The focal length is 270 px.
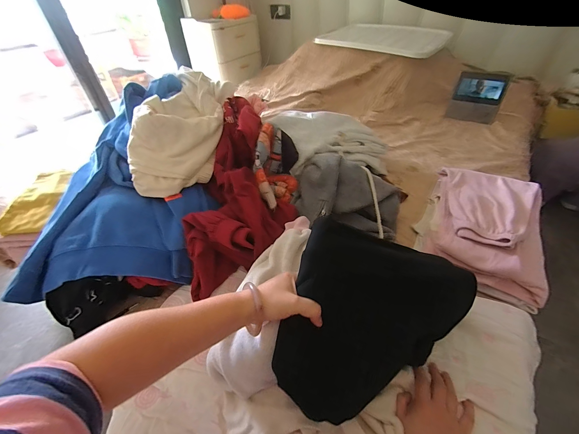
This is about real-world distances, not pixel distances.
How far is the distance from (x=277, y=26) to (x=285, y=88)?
2.696 ft

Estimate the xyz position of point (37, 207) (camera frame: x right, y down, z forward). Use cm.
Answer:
(-62.3, -2.4, 66.0)

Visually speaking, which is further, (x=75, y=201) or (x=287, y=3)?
(x=287, y=3)

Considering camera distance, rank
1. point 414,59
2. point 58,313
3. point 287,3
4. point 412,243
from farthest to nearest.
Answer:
point 287,3
point 414,59
point 412,243
point 58,313

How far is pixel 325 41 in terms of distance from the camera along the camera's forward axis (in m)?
1.36

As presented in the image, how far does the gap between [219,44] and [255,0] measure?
0.52m

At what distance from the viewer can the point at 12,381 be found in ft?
0.74

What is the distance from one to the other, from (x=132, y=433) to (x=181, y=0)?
2013 mm

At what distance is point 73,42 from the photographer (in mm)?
1313

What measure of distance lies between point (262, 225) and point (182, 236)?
0.17 meters

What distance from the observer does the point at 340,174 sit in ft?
2.12

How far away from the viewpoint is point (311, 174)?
2.158 feet

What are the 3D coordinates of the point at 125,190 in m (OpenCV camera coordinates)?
(-0.345, -0.055, 0.561)

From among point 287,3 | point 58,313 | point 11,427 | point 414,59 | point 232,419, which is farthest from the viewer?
point 287,3

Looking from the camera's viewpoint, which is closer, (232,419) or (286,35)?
(232,419)

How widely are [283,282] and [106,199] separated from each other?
1.362ft

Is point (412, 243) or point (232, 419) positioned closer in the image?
point (232, 419)

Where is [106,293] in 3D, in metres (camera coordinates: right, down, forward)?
(-0.347, 0.145, 0.505)

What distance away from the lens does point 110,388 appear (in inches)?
10.02

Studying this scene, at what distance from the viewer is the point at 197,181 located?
603 millimetres

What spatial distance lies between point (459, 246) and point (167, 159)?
0.65 m

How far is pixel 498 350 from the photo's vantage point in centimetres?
44.4

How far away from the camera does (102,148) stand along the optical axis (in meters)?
0.59
